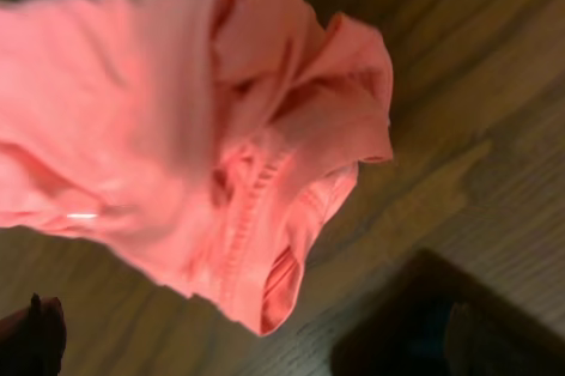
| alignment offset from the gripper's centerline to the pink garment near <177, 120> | 31 mm to the left / 31 mm up |
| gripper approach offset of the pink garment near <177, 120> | 81 mm |
